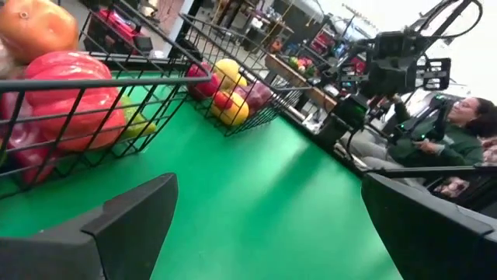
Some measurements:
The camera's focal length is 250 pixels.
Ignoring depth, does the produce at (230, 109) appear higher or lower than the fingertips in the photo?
In the photo, the produce at (230, 109) appears higher than the fingertips.
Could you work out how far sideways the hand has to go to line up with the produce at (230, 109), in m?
My estimate is 0.046 meters to the left.
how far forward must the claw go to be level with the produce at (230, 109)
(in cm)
33.7 centimeters forward.
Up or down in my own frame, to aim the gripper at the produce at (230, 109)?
It's down in the gripper's frame.
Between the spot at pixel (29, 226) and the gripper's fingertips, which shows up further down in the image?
In the image, the spot at pixel (29, 226) appears further down.
